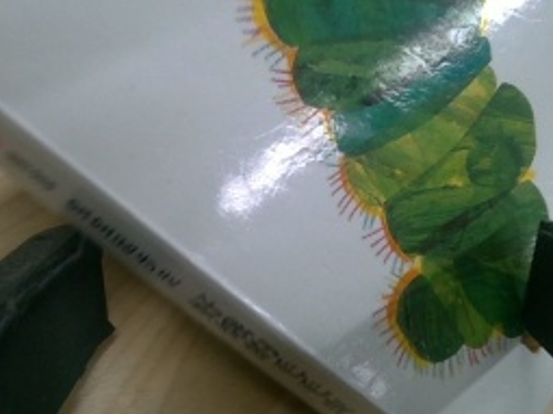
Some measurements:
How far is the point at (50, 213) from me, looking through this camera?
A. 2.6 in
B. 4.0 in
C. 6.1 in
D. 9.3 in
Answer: B
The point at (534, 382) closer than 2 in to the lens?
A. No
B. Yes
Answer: A
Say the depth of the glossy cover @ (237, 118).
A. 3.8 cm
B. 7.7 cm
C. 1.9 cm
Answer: B
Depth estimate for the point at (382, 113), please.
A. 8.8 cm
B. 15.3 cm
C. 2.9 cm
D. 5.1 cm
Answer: A
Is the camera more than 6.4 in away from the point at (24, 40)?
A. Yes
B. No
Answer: B
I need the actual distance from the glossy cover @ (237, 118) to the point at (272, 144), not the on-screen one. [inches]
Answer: 0.3 in
